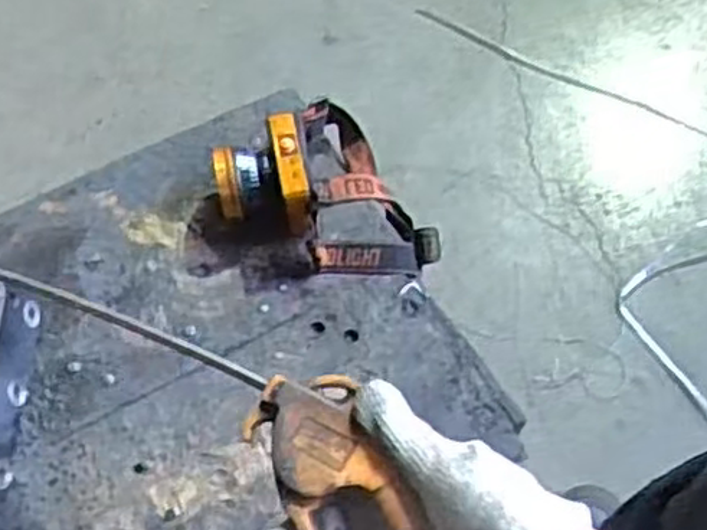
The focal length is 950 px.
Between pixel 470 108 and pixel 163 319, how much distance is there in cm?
57.1

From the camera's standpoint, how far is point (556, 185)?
109.0 centimetres

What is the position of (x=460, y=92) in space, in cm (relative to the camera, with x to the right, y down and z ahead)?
(12.7, -20.3, 113.9)

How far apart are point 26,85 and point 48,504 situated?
671 mm

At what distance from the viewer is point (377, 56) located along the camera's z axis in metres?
1.16

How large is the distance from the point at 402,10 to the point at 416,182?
0.25 m

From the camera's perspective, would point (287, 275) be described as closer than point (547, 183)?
Yes

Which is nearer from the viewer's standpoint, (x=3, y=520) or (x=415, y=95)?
(x=3, y=520)

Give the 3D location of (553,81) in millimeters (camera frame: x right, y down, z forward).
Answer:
(243, -221, 1161)

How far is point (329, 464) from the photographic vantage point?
414 mm

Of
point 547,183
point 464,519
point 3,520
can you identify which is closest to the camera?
point 464,519

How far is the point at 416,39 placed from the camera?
1.17m

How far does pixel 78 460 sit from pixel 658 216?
2.315 feet

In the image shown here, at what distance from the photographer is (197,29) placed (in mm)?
1180

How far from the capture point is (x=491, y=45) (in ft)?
3.87

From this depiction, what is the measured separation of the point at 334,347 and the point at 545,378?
379mm

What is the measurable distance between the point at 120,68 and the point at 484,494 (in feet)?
2.96

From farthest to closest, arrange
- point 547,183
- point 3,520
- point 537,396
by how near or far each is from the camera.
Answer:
point 547,183 > point 537,396 > point 3,520

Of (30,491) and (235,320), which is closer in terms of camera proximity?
(30,491)

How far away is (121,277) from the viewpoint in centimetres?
69.5

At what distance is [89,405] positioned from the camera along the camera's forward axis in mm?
649

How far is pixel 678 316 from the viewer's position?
100.2 cm

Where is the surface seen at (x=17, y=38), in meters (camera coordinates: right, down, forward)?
(-0.405, -0.272, 1.176)
